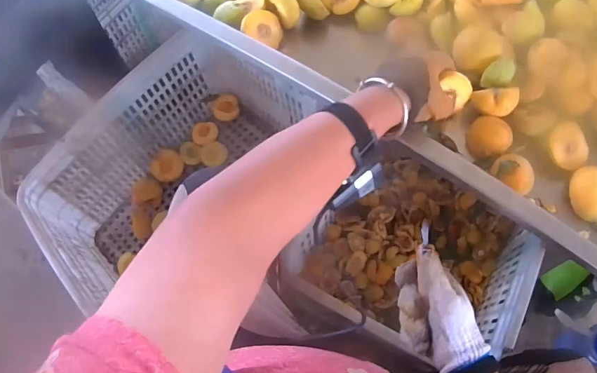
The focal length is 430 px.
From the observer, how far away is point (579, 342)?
64.8 centimetres

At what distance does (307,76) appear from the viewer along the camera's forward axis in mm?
525

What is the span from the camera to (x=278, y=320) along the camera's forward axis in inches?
19.16

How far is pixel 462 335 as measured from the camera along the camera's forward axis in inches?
15.91

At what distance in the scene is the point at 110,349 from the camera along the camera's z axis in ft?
0.608

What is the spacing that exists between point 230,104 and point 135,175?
0.906 ft

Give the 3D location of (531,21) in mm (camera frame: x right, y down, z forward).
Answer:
(321, -232, 504)

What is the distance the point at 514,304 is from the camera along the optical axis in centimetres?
55.5

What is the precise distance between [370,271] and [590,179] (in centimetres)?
42.6

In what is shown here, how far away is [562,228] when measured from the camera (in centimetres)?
39.1

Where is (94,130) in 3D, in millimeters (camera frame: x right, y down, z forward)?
(-401, -107, 768)

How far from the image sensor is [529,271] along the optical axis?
563 mm

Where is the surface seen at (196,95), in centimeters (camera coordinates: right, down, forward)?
(-23.0, -20.2, 92.7)

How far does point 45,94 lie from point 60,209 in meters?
0.548

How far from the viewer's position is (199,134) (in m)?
0.969
